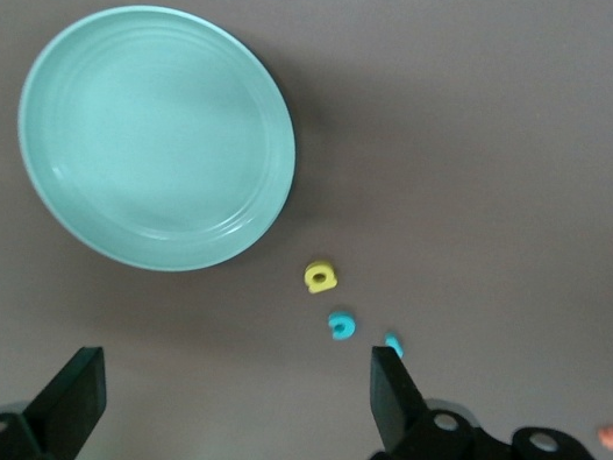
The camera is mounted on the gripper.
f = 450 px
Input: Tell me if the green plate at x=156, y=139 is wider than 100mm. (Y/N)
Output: Y
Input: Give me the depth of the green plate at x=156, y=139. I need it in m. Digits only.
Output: 0.342
